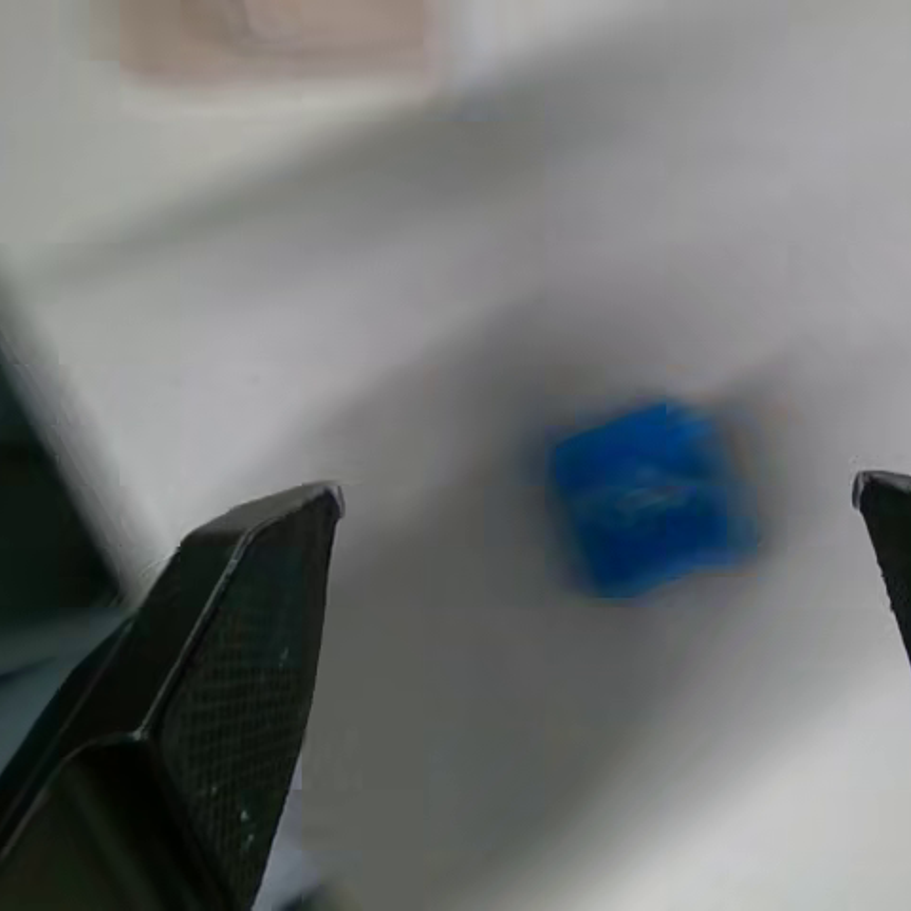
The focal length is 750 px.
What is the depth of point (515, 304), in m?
0.149
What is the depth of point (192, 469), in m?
0.137
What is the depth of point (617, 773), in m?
0.130
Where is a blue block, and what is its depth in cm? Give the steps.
Location: (648, 484)
Endpoints: (622, 416), (680, 575)
Span in pixels = √((680 - 622)² + (575 - 416)²) = 169 px
Actual span ≈ 3.2 cm
Depth = focal length × actual span / span in pixels = 750 × 3.2 / 169 = 14.2 cm
